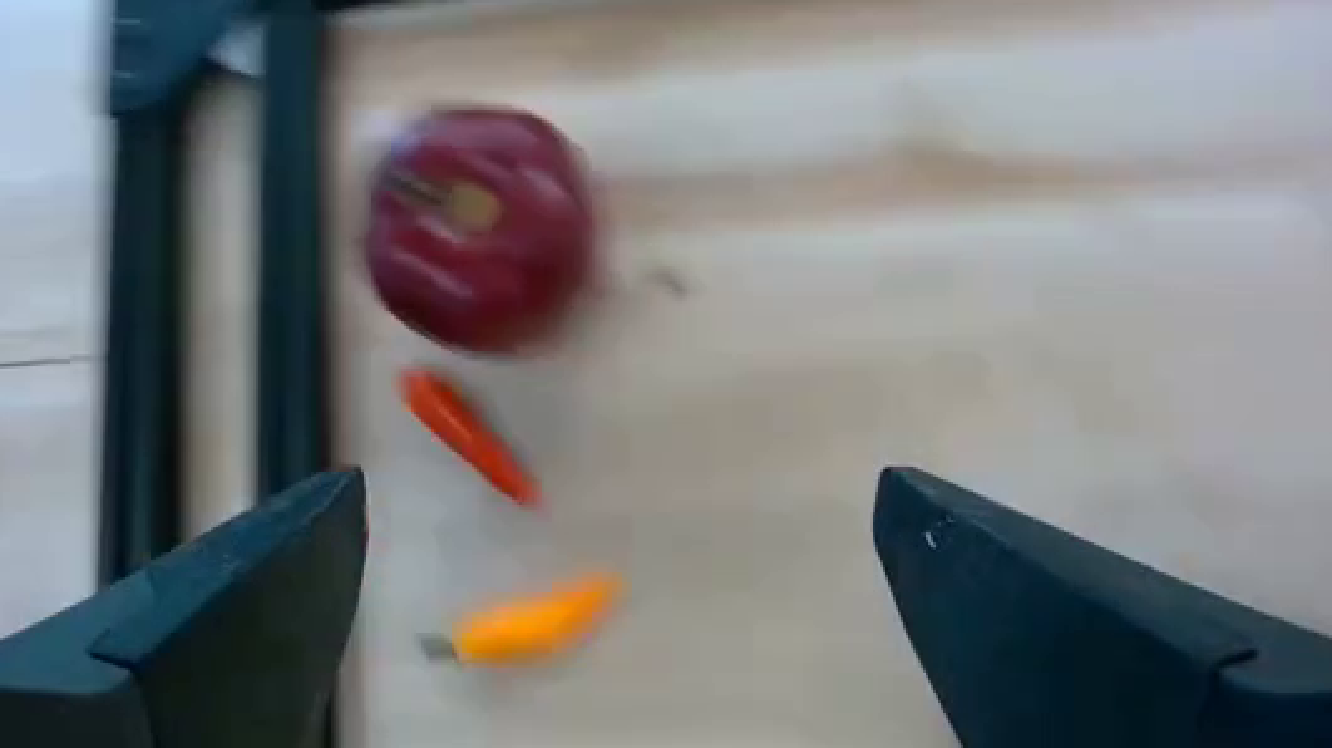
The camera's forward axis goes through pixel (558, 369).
Tell me the coordinates of the dark red apple in the camera's frame of reference, where the axes are x right, y down, z forward, in mm.
Answer: (-18, -35, 202)
